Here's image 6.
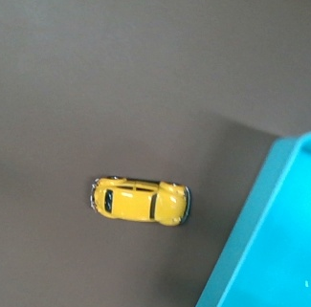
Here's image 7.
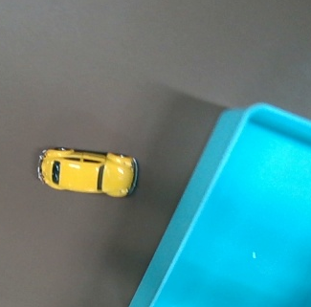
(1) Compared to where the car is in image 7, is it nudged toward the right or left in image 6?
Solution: right
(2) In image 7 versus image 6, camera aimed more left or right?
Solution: right
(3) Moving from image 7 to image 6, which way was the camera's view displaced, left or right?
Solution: left
